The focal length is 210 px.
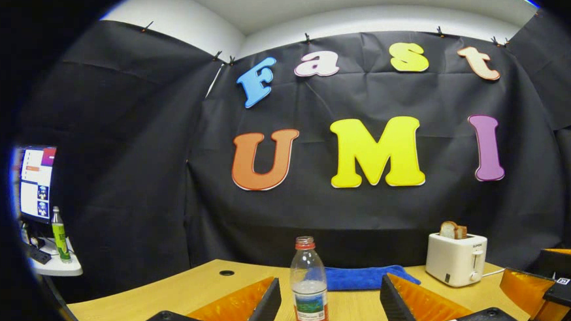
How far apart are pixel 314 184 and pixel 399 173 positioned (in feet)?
0.978

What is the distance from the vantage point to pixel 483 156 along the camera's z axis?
20.75 inches

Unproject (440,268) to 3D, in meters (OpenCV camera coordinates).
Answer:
(0.400, 0.315, 0.364)

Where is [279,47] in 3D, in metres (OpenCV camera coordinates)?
(-0.082, -0.817, 1.147)

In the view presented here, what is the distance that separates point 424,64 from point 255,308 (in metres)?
1.123

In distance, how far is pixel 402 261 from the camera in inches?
21.16

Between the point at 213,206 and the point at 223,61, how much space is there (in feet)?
3.417

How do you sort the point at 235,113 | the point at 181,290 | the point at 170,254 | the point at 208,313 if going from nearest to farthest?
the point at 208,313 → the point at 181,290 → the point at 170,254 → the point at 235,113

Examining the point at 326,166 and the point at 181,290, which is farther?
the point at 326,166

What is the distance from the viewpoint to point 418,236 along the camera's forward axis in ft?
1.773

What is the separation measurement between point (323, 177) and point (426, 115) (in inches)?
19.34

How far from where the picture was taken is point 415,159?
621 millimetres

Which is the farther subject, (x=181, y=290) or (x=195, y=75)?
(x=195, y=75)

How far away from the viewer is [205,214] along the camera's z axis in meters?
0.866

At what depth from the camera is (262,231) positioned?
729 millimetres

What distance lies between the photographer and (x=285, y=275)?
0.579 m

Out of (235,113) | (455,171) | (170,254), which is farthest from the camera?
(235,113)

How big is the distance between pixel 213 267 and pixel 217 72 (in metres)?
1.204

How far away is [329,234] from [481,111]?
86.8cm

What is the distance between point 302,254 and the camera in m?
0.272

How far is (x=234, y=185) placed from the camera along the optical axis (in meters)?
0.845

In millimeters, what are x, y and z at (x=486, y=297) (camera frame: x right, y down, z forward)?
(417, 321, 185)

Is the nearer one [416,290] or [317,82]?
[416,290]
